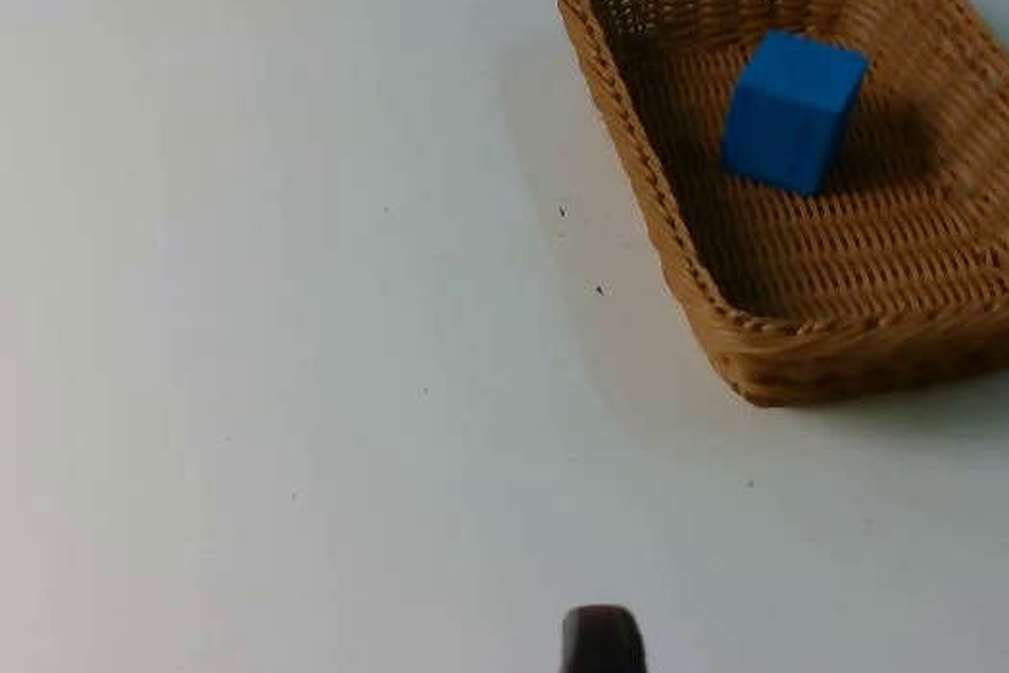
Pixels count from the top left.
To bring the blue cube at <796, 87> to the basket at <950, 245>, is the motion to the right or to the left in the image? Return JSON. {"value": "right"}
Does the width of the blue cube at <796, 87> exceed 22 millimetres? Return JSON. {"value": true}
Ignoring horizontal offset, is the basket at <950, 245> down or up from the blue cube at <796, 87> in the frame? Return JSON. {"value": "down"}
